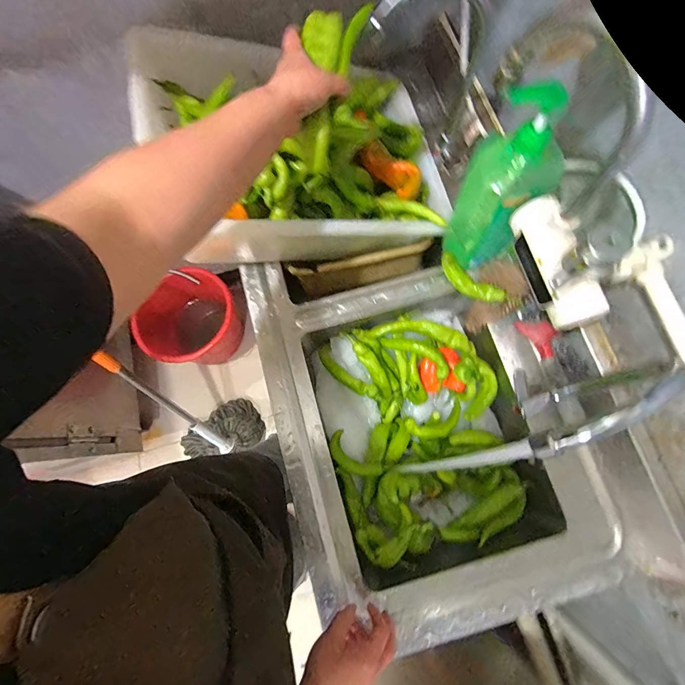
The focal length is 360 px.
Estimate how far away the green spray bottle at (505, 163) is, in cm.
49.0
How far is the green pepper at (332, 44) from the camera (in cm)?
41.6
